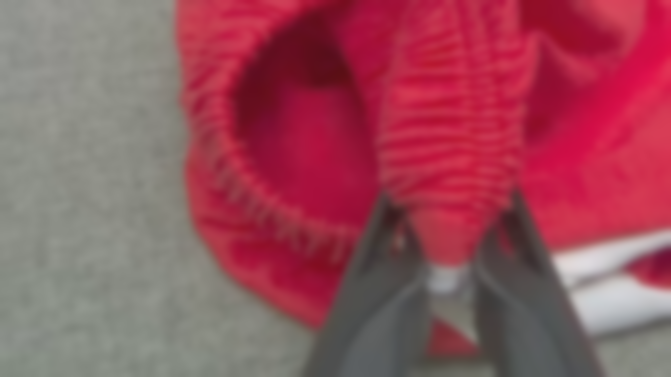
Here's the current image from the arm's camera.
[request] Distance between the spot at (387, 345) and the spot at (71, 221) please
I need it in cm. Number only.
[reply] 8.6
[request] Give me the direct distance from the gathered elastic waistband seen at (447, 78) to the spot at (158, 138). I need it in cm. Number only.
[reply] 8.3
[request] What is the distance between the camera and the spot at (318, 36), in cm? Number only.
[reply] 13.1
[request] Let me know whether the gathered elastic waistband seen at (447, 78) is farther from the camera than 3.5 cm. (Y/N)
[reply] Y
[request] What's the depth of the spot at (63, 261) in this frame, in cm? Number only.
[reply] 13.0
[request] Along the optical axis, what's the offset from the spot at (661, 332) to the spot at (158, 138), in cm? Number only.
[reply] 3.0
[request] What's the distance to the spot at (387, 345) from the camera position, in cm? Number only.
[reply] 7.1
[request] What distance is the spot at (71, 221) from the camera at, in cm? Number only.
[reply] 13.5
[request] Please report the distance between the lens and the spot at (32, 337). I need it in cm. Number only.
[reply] 12.2
